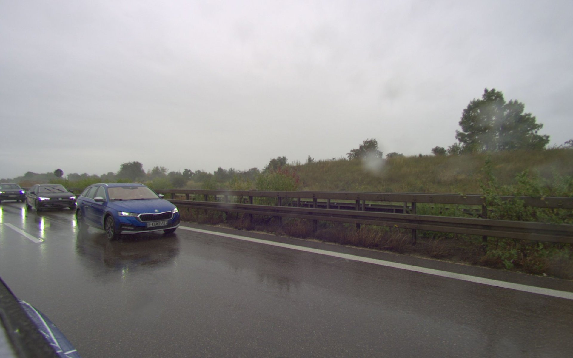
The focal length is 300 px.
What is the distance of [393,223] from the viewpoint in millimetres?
6461

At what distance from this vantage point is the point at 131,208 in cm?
788

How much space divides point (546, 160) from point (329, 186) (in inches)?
829

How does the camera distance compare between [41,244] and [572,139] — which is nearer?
[41,244]

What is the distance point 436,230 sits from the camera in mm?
5934

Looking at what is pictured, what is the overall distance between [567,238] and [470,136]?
151ft

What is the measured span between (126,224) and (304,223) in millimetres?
5072

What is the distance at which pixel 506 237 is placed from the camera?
518 centimetres

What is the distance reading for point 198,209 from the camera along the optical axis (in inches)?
449

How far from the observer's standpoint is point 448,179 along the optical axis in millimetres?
28604

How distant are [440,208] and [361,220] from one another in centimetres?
225

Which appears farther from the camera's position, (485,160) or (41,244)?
(485,160)

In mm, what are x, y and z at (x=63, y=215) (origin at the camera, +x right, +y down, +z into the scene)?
(-10964, 1823, 14946)

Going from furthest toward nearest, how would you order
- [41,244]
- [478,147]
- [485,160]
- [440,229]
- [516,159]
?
[478,147] → [485,160] → [516,159] → [41,244] → [440,229]

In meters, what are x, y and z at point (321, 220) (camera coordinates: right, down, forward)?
(1.05, 1.11, 7.92)

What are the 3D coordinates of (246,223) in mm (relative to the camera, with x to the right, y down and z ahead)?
(-1121, 1400, 9490)

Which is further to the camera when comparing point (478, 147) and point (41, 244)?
point (478, 147)

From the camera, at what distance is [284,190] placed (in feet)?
30.9

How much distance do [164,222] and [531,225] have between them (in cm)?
806

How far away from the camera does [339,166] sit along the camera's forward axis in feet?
141

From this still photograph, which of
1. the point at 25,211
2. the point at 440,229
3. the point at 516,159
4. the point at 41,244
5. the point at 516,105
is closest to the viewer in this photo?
the point at 440,229

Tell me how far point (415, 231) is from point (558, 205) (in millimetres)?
2572

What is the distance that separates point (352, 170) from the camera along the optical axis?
40.2 m
